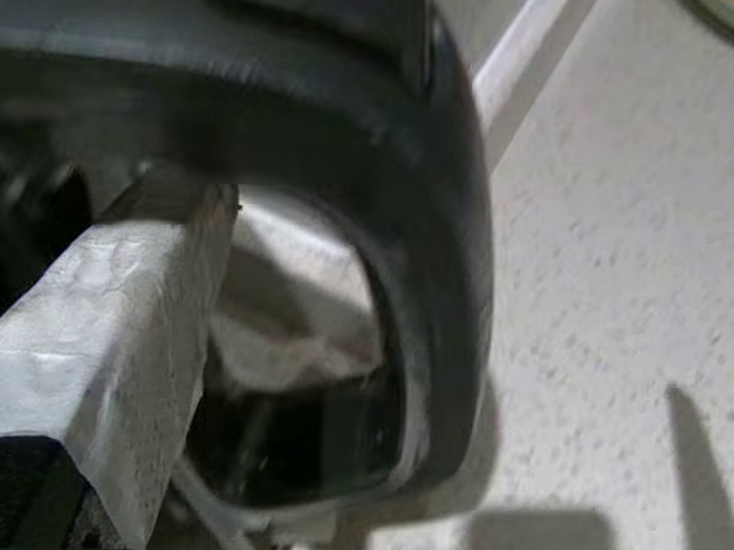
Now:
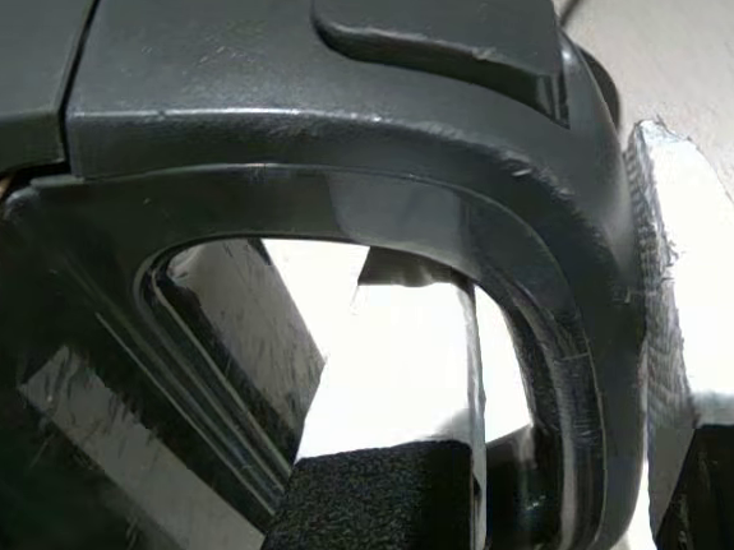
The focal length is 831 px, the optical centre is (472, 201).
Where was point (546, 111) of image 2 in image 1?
on the gripper
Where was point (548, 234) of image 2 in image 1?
moved
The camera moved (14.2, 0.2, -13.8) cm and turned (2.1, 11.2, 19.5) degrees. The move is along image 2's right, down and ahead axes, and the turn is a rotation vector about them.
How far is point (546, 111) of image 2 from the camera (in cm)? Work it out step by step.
In image 1: it moves with the camera, so can't triangulate
Depth ≈ 8.9 cm
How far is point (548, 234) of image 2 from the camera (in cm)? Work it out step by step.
In image 1: it moved, so can't triangulate
Depth ≈ 8.9 cm
